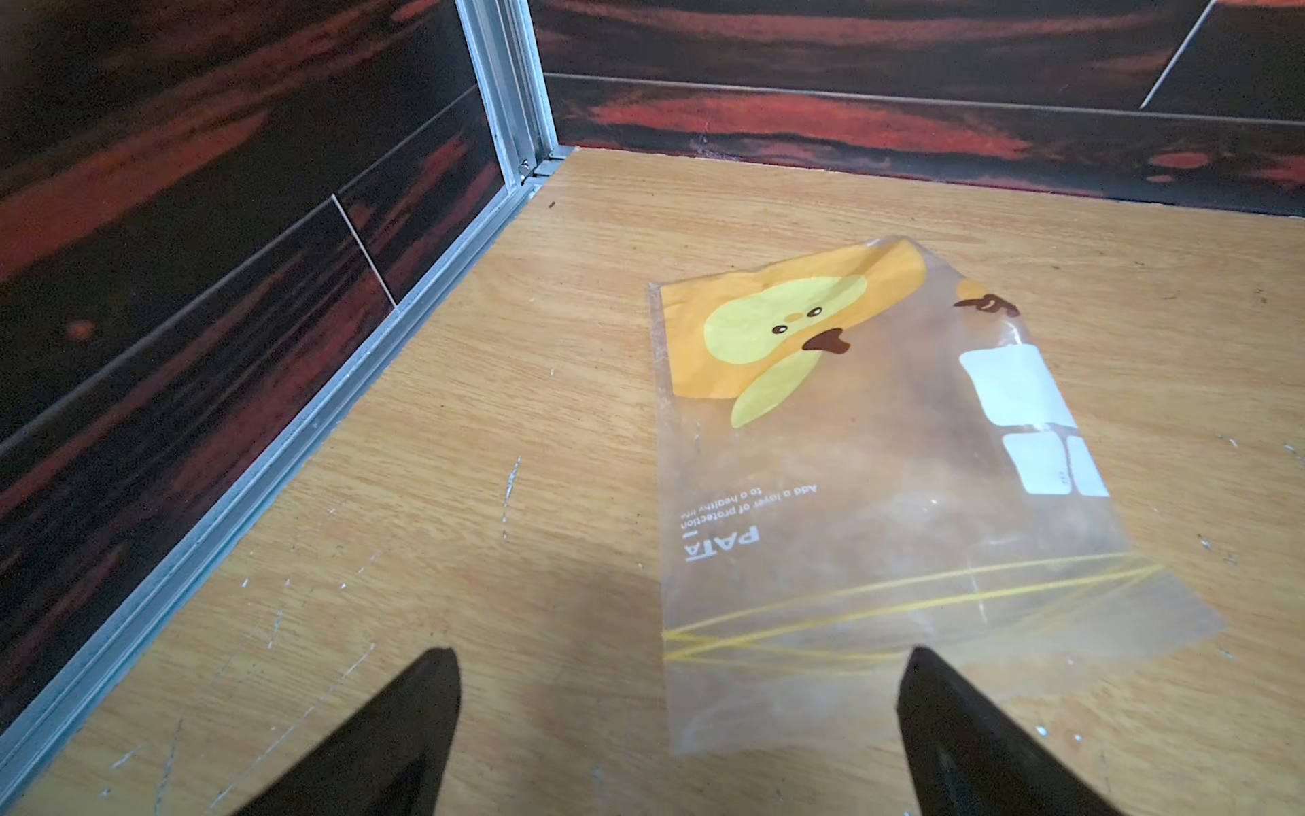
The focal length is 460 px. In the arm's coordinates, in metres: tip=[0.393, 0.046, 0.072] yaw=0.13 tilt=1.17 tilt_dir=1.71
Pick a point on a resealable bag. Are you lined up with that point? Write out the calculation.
Resealable bag: at (885, 500)
Going straight down, the gripper lands at: (670, 724)
Error right in the image ≈ 0.087 m
Error up in the image ≈ 0.070 m
Image right, in the arm's axes = (cos(yaw), sin(yaw)) = (cos(0.13), sin(0.13)) = (0.992, 0.130)
Image up, in the arm's axes = (-sin(yaw), cos(yaw)) = (-0.130, 0.992)
Move = error right × image right + error up × image up = 0.087 × (0.992, 0.130) + 0.070 × (-0.130, 0.992) = (0.077, 0.081) m
Goal = tip + move = (0.393, 0.046) + (0.077, 0.081) = (0.470, 0.127) m
Distance to move = √(0.077² + 0.081²) = 0.112 m
Lined up (within 0.02 m)? 0.112 ≥ 0.02, so no
